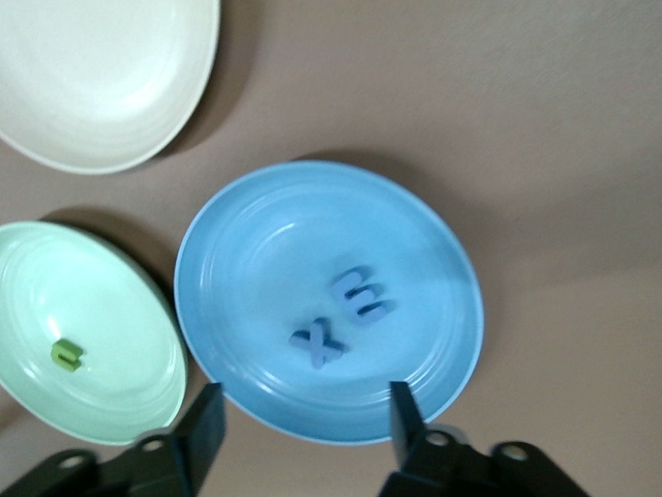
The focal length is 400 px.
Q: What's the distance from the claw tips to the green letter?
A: 291 millimeters
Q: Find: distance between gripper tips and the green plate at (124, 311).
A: 221 millimeters
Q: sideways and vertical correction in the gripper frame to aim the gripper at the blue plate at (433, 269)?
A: Right: 73 millimeters / up: 38 millimeters
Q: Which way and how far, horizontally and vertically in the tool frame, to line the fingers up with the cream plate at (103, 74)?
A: Left: 136 millimeters / up: 161 millimeters
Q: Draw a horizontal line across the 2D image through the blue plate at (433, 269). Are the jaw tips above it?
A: No
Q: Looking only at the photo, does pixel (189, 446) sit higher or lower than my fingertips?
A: Lower
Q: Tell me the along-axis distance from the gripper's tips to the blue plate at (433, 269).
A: 85 millimeters
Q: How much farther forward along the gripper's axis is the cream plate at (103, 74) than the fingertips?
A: 112 millimeters
